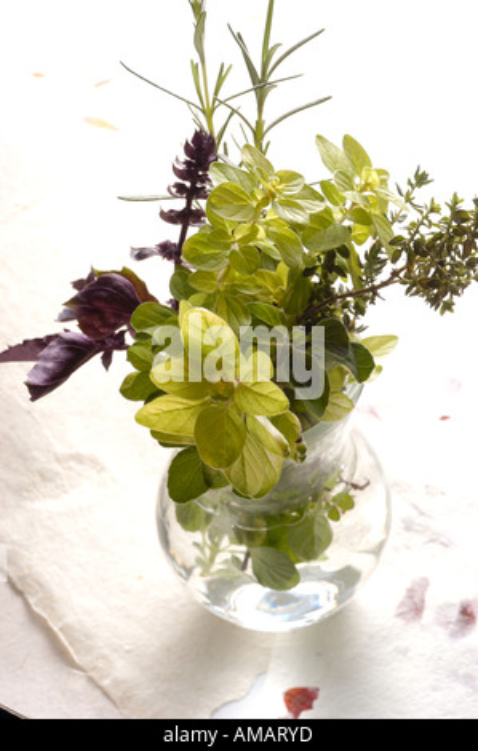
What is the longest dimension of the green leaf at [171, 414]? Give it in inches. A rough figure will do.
1 inch
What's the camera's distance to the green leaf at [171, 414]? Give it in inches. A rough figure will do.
21 inches
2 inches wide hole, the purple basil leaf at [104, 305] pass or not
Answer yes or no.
yes
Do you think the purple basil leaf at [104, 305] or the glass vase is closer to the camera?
the purple basil leaf
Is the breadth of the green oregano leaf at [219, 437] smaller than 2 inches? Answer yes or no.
yes
